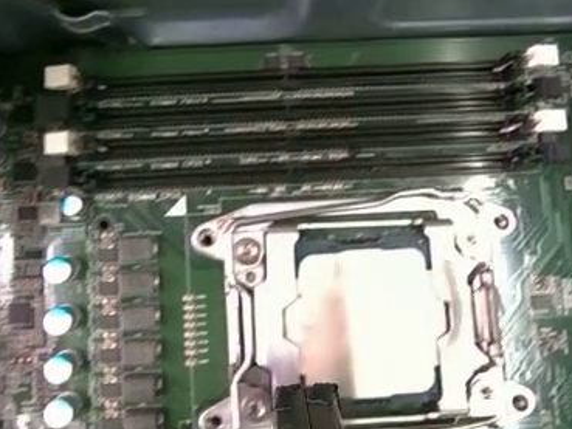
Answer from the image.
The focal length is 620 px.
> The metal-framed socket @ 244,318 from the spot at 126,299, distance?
3.7 cm
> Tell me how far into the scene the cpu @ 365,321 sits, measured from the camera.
Estimated at 18.9 cm.
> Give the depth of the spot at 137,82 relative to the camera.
The camera is 19.6 cm from the spot at 137,82.
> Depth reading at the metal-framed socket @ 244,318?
Roughly 19.1 cm from the viewpoint.
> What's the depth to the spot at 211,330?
Looks like 19.4 cm.
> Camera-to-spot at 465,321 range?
That's 19.3 cm.
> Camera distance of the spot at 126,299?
The depth is 19.1 cm.
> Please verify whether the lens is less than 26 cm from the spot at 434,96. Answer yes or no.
yes
